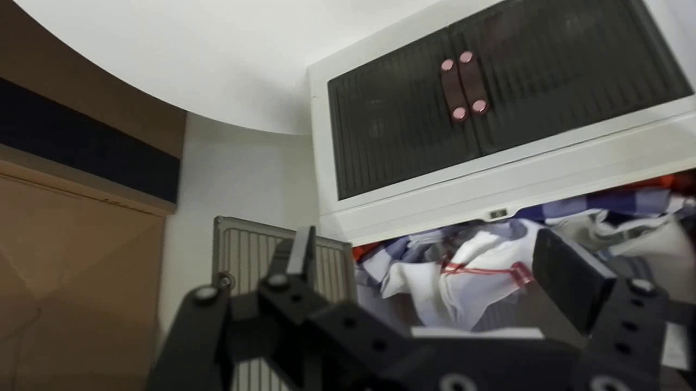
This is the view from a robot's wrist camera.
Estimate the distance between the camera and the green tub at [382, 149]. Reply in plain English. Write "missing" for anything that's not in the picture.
missing
is the spot at pixel [142, 261] nearer to camera compared to the off-white striped towel at [660, 247]
Write "missing" for anything that's not in the picture.
Nope.
The spot at pixel [28, 339]: less than 2000 mm from camera?
Yep.
Depth to the spot at pixel [506, 206], please. Reply in plain English.
The photo places the spot at pixel [506, 206] at a depth of 418 mm.
